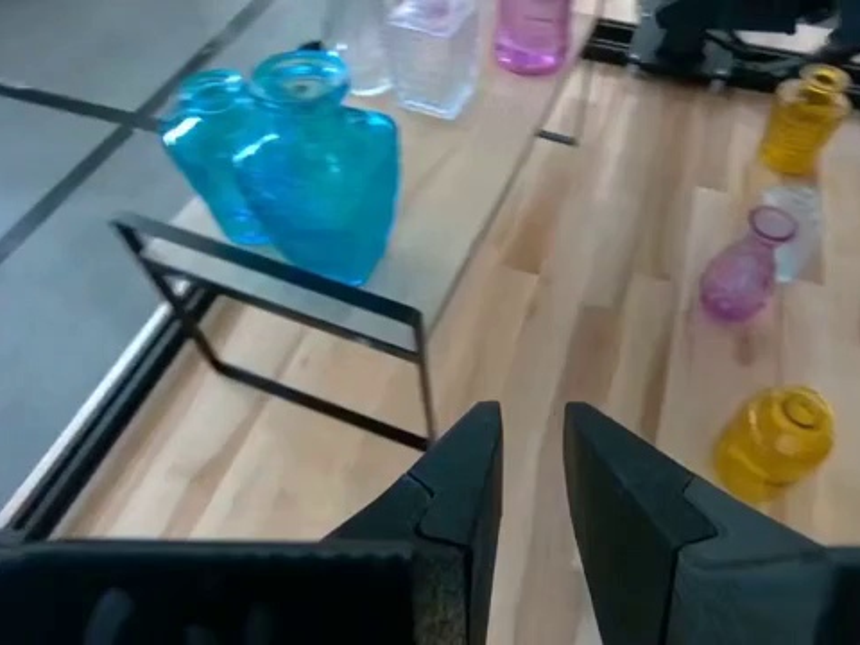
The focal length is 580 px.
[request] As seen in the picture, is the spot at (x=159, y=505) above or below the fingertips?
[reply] below
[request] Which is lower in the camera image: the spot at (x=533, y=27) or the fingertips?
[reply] the fingertips
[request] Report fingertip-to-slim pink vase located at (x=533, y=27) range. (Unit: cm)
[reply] 43.4
